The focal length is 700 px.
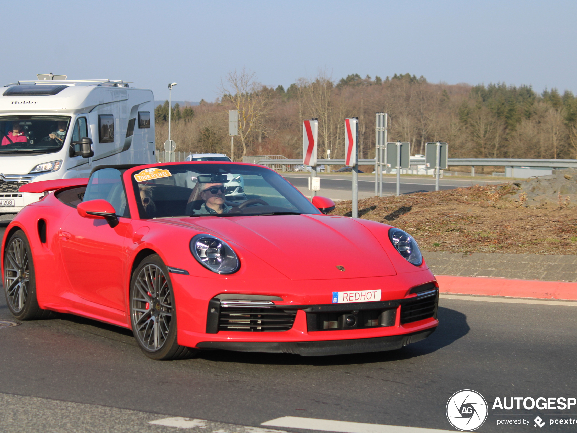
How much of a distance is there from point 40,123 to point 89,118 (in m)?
1.24

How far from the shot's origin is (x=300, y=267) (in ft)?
14.7

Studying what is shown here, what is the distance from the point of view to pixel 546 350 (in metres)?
5.24

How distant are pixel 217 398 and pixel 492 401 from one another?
1.55 metres

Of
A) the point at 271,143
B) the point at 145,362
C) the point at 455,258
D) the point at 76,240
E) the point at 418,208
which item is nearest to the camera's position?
the point at 145,362

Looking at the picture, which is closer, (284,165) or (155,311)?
(155,311)

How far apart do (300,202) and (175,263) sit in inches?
64.2

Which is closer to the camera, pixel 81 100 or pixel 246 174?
pixel 246 174

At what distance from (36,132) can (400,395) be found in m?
13.4

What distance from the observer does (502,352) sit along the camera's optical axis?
17.0ft

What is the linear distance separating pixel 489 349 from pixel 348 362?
3.93 feet

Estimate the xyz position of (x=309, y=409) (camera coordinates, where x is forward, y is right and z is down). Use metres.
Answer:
(3.70, 0.11, 1.02)

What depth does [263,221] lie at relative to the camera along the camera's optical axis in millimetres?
5138

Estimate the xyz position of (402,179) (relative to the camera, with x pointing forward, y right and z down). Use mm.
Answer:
(36778, 5952, -1931)

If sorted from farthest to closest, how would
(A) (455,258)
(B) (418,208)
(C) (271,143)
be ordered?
(C) (271,143) → (B) (418,208) → (A) (455,258)

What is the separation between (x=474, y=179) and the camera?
35154 mm

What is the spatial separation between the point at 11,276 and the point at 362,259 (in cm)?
356

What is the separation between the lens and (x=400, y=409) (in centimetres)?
376

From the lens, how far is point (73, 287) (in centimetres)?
567

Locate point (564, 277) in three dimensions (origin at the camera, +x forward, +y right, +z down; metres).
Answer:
(8.14, 3.19, 0.70)

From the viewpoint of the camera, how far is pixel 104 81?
1833cm

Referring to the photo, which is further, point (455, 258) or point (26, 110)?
point (26, 110)

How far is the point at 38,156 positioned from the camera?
586 inches
